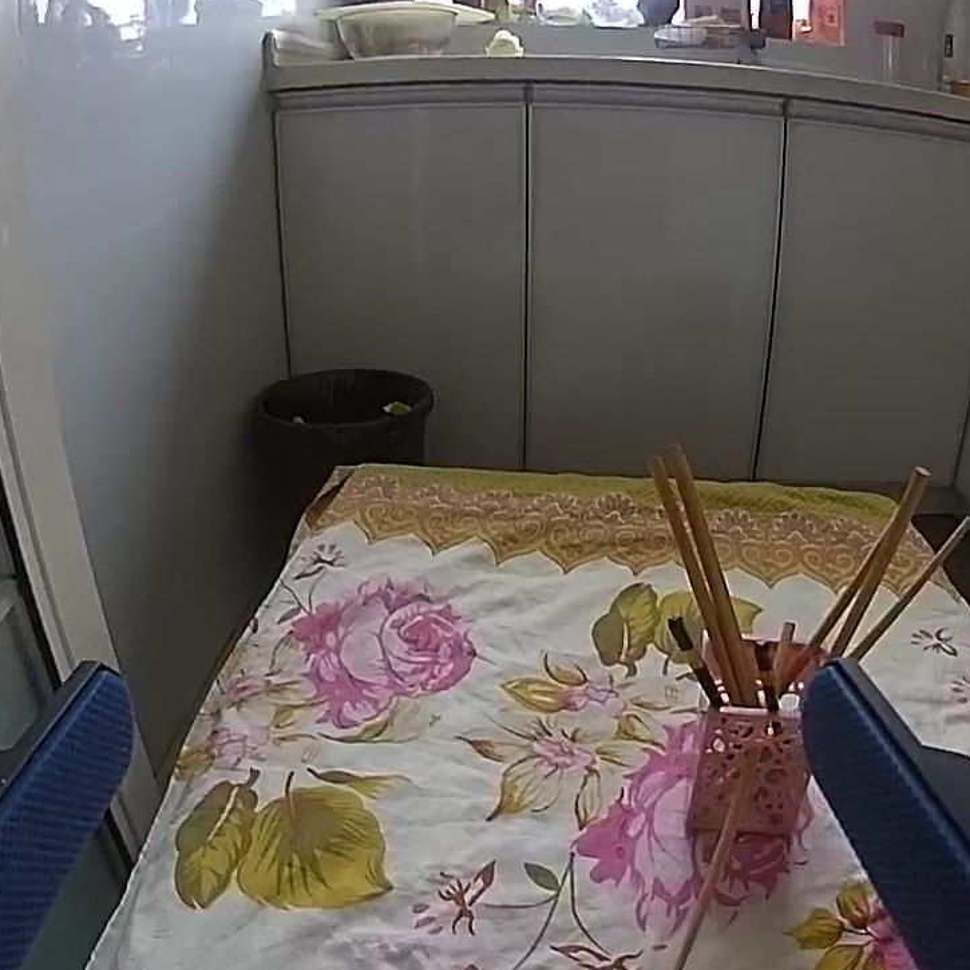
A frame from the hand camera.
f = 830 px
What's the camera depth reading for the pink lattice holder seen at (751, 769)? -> 16.6 inches
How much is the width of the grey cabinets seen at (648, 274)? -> 15.5 inches
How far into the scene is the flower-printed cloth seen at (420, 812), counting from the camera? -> 18.2 inches
